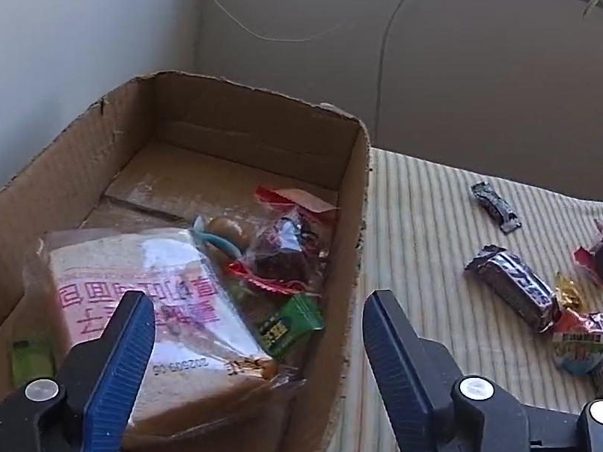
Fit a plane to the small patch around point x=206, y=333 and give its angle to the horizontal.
about 16°
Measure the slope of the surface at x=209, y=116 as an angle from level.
about 87°
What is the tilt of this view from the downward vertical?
about 48°
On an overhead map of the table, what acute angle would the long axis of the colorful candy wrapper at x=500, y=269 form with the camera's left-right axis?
about 50°
